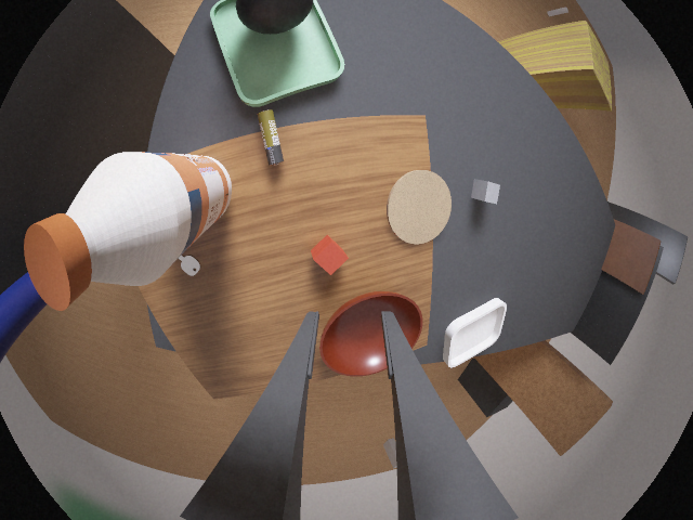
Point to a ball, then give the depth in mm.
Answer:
(273, 14), 102 mm

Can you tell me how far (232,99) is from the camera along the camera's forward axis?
0.164 m

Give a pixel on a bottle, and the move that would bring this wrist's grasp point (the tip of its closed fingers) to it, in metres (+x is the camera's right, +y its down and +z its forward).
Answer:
(126, 223), offset (-0.085, -0.041, -0.056)

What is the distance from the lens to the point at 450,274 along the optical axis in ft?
1.016

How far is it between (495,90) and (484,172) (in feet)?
0.413

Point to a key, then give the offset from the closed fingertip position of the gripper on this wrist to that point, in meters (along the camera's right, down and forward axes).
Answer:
(190, 264), offset (-0.165, -0.022, 0.093)

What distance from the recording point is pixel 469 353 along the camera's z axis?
39.4cm

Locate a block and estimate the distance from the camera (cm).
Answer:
(328, 255), 22.3 cm

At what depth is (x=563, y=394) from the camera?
32.27 inches

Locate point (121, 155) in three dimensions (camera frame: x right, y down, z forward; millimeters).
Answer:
(-101, -47, 64)

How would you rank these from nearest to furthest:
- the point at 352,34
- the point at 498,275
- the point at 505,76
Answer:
the point at 352,34 → the point at 505,76 → the point at 498,275

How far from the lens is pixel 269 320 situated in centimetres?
26.1

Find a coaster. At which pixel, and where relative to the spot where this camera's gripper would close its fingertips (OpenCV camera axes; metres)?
[418,206], offset (0.079, -0.087, 0.134)

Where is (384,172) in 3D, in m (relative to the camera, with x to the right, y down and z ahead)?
(0.040, -0.090, 0.230)

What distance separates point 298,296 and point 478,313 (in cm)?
29.4

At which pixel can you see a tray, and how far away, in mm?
[276, 55], 154 mm

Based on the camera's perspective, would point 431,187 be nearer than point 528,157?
Yes

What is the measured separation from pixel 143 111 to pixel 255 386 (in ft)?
2.380

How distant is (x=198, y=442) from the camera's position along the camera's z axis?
161.2 cm

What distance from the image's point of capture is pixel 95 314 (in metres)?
0.901

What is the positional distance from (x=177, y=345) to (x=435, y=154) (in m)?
0.400

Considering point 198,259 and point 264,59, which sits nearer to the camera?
point 264,59

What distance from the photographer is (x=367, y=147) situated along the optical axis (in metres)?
0.215
